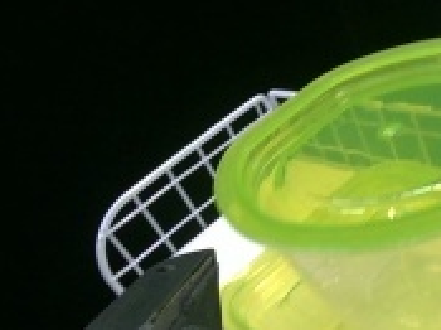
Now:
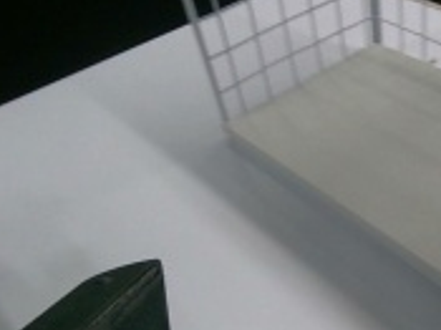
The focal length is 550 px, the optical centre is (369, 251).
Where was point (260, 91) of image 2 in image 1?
out of view
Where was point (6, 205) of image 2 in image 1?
out of view
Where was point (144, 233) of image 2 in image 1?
out of view
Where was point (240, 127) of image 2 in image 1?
out of view
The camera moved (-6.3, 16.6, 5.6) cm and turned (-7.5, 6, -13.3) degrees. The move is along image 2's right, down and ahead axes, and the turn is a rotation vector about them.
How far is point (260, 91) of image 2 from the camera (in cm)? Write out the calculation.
Match in image 1: out of view, so can't triangulate
Depth by eye ≈ 44.0 cm
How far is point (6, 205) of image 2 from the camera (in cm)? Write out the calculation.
Match in image 1: out of view, so can't triangulate
Depth by eye ≈ 37.6 cm
